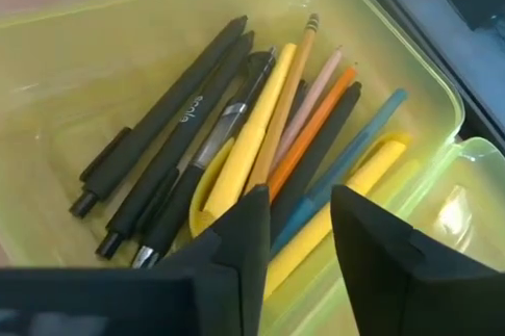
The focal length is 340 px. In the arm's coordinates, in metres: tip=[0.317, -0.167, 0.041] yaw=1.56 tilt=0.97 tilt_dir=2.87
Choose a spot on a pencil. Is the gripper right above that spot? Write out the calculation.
Pencil: at (258, 175)
Where the gripper would land: (254, 246)
Offset right in the picture ~ -0.004 m
Offset up in the picture ~ 0.026 m
Picture right, in the arm's axes = (cos(yaw), sin(yaw)) = (cos(1.56), sin(1.56)) = (0.011, 1.000)
Picture up, in the arm's axes = (-sin(yaw), cos(yaw)) = (-1.000, 0.011)
Move = offset right * picture right + offset up * picture up = -0.004 * (0.011, 1.000) + 0.026 * (-1.000, 0.011) = (-0.026, -0.004) m
New position = tip + move = (0.317, -0.167) + (-0.026, -0.004) = (0.291, -0.171) m
Length of the move = sqrt((-0.026)**2 + (-0.004)**2) = 0.026 m
Lined up (within 0.02 m)? 0.026 >= 0.02, so no
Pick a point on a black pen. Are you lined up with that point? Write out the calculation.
Black pen: at (161, 232)
Where the gripper would land: (254, 246)
Offset right in the picture ~ -0.040 m
Offset up in the picture ~ -0.001 m
Picture right, in the arm's axes = (cos(yaw), sin(yaw)) = (cos(1.56), sin(1.56)) = (0.011, 1.000)
Picture up, in the arm's axes = (-sin(yaw), cos(yaw)) = (-1.000, 0.011)
Move = offset right * picture right + offset up * picture up = -0.040 * (0.011, 1.000) + (-0.001) * (-1.000, 0.011) = (0.001, -0.040) m
New position = tip + move = (0.317, -0.167) + (0.001, -0.040) = (0.318, -0.207) m
Length of the move = sqrt(0.001**2 + (-0.040)**2) = 0.040 m
Lined up (within 0.02 m)? 0.040 >= 0.02, so no
